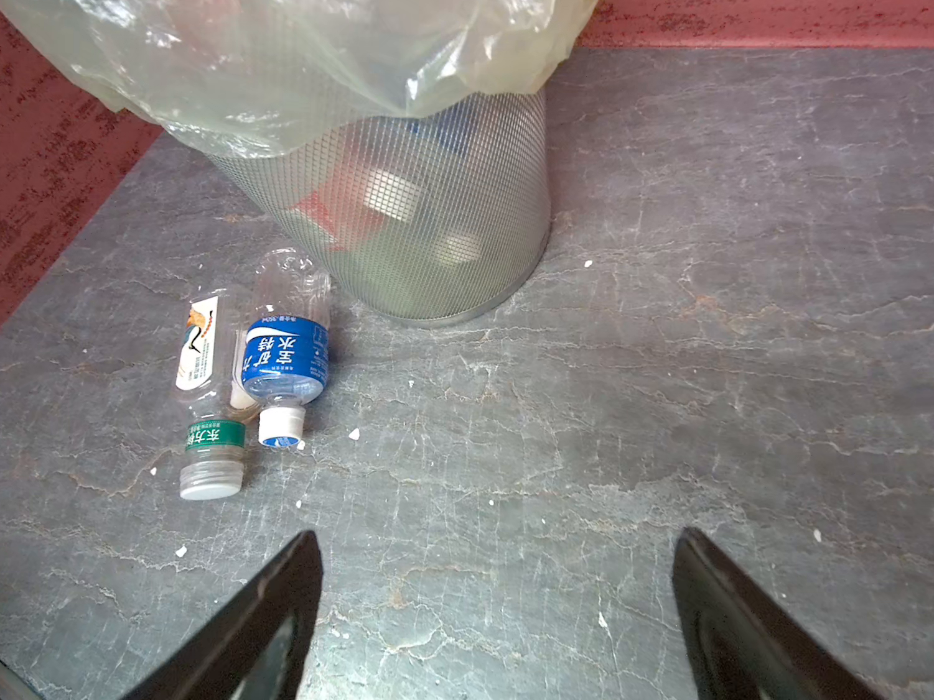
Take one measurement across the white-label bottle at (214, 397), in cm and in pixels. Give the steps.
True size ≈ 16.1 cm
Opposite edges: (207, 292), (221, 496)
Size in pixels = √((221 - 207)² + (496 - 292)²) = 204 px
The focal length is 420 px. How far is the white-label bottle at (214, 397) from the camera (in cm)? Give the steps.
Distance = focal length × true size / size in pixels = 420 × 16.1 / 204 = 33.1 cm
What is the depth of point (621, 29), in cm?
49.6
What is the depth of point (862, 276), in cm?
31.7
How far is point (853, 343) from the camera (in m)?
0.298
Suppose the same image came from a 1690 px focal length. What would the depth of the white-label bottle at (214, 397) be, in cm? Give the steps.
Distance = focal length × true size / size in pixels = 1690 × 16.1 / 204 = 133.4 cm
